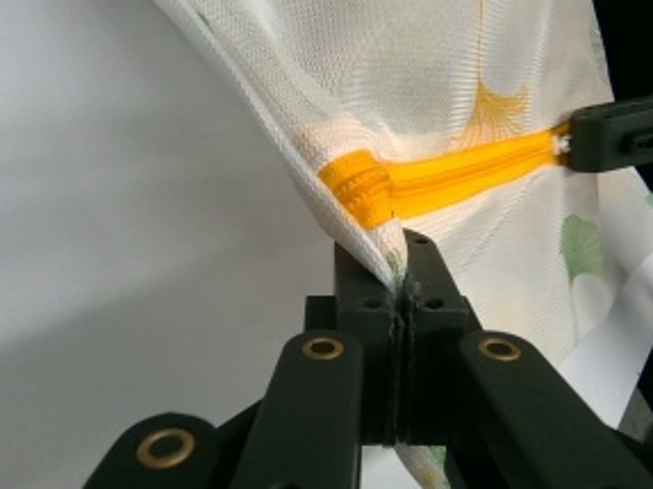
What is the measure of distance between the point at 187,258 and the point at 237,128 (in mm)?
52

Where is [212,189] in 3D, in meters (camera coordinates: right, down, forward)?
(-0.035, -0.017, 0.150)

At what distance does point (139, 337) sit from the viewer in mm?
121

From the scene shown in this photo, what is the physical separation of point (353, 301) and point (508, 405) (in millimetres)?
31

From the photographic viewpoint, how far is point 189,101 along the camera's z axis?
0.158 meters

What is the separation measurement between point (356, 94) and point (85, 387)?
0.107 meters

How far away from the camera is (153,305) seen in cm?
12.6

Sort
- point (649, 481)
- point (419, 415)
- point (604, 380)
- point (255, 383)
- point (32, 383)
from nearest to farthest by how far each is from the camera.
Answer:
1. point (649, 481)
2. point (419, 415)
3. point (32, 383)
4. point (255, 383)
5. point (604, 380)

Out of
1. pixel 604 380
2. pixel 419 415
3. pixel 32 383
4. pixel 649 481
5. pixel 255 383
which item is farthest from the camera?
pixel 604 380

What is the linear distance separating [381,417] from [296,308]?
72 mm

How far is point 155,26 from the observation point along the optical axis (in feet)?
0.532

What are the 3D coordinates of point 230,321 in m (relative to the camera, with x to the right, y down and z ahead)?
(-0.026, 0.021, 0.137)

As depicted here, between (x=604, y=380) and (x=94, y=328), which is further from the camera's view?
(x=604, y=380)

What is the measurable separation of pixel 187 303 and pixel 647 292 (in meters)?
0.321

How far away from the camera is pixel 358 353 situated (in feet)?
0.233

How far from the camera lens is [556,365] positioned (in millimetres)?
226

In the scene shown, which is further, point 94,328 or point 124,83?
point 124,83

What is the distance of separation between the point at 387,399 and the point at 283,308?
7.0 cm

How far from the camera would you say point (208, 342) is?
0.131 metres

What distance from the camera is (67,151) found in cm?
12.9

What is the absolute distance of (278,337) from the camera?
144 mm

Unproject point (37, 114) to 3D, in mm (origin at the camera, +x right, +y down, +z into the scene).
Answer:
(-75, -34, 128)

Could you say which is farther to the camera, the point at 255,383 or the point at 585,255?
the point at 585,255
